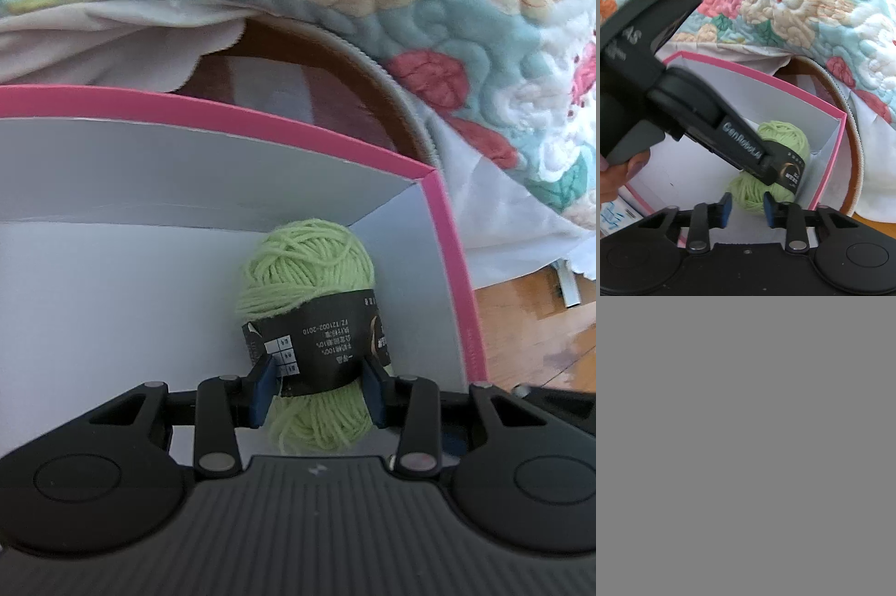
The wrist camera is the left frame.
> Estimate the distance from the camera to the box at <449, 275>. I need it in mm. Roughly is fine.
165
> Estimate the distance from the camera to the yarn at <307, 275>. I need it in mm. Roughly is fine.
146
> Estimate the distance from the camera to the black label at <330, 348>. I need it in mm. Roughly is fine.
138
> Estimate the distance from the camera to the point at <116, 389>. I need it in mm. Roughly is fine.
162
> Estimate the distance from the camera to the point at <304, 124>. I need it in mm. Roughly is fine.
125
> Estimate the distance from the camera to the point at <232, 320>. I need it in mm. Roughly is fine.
206
